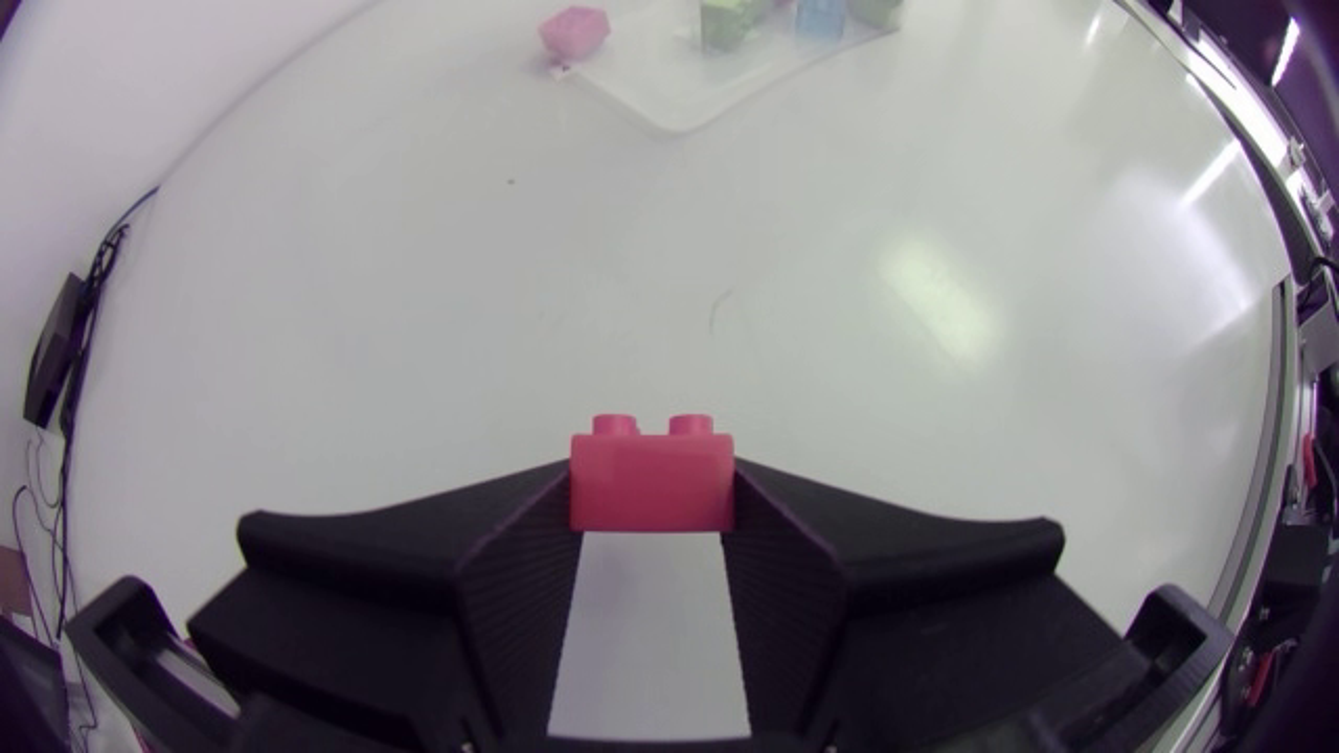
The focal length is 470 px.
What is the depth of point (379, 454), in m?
0.17
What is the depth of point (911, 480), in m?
0.14
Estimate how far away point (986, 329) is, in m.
0.16
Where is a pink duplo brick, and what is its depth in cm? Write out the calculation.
Position in the image: (653, 480)
Edges: (572, 472), (733, 472)
Apparent size = 733 - 572 = 161 px
Actual size ~ 3.1 cm
Distance = focal length * actual size / apparent size = 470 * 3.1 / 161 = 9.0 cm
